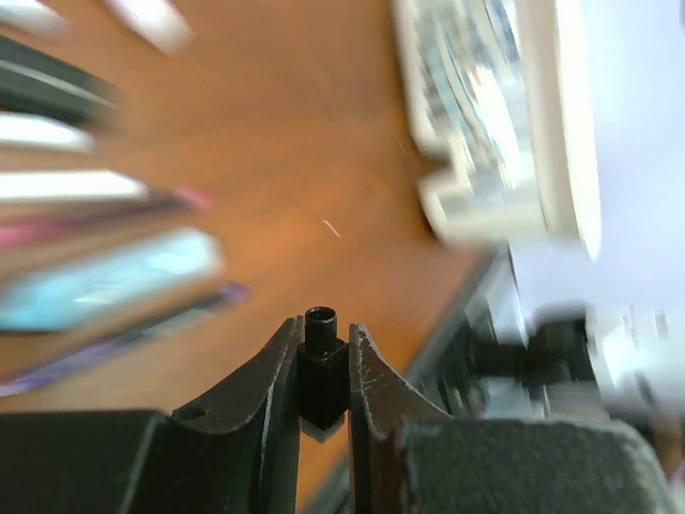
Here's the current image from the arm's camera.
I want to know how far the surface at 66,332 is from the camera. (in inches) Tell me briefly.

Roughly 6.8 in from the viewpoint.

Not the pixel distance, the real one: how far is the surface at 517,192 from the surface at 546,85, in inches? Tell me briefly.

approx 3.8 in

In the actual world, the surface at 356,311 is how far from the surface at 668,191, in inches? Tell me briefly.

My estimate is 22.3 in.

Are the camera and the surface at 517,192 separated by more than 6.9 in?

yes

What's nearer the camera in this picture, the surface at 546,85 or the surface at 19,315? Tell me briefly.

It looks like the surface at 19,315 is nearer.

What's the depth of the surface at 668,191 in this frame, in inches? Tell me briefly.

Somewhere near 24.5 in.

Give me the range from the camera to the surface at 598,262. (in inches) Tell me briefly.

I'd say 27.8 in.

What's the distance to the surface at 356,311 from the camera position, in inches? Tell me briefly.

Estimated at 13.8 in.

